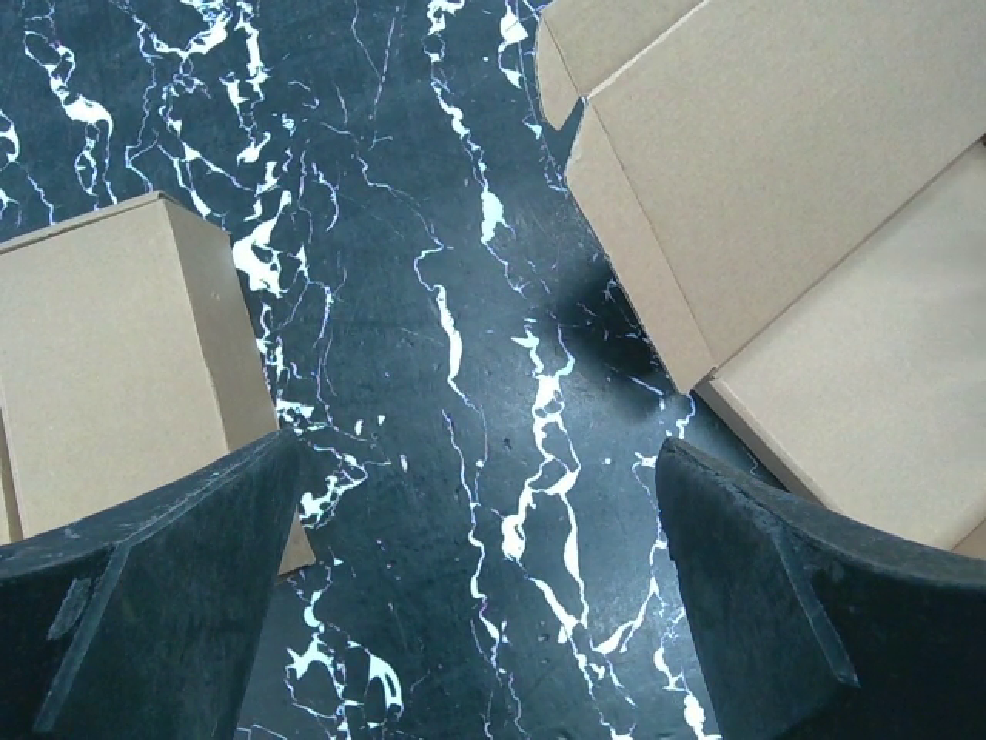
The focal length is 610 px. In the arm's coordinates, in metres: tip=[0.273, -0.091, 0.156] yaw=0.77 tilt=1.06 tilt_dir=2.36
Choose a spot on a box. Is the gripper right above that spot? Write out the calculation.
Box: at (131, 373)
Where the gripper would land: (491, 470)
Offset right in the picture ≈ -0.153 m
Offset up in the picture ≈ 0.039 m
Picture right, in the arm's axes = (cos(yaw), sin(yaw)) = (cos(0.77), sin(0.77)) = (0.718, 0.696)
Picture up, in the arm's axes = (-sin(yaw), cos(yaw)) = (-0.696, 0.718)
Move = offset right · picture right + offset up · picture up = -0.153 · (0.718, 0.696) + 0.039 · (-0.696, 0.718) = (-0.137, -0.078) m
New position = tip + move = (0.273, -0.091) + (-0.137, -0.078) = (0.136, -0.169) m
Length of the move = √((-0.137)² + (-0.078)²) = 0.158 m
Lined up (within 0.02 m)? 0.158 ≥ 0.02, so no
